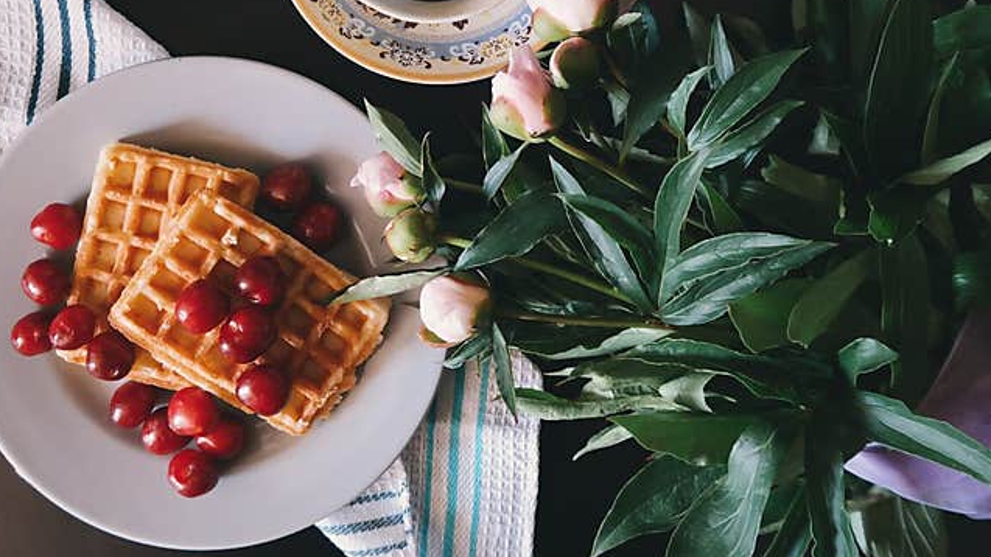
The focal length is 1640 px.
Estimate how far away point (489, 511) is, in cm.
71.9
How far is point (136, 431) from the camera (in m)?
0.715
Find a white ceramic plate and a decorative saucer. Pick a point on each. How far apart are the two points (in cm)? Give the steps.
White ceramic plate: at (75, 403), depth: about 71.2 cm
Decorative saucer: at (364, 21), depth: about 69.5 cm
Offset across the image: about 20.7 cm
Depth offset = 71.2 - 69.5 = 1.7 cm
Distance = sqrt(offset across the image^2 + depth offset^2) = sqrt(20.7^2 + 1.7^2) = 20.8 cm
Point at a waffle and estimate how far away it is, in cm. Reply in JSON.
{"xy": [297, 316], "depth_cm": 70.5}
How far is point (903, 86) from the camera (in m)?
0.515
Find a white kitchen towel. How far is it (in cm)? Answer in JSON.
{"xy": [14, 59], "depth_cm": 73.3}
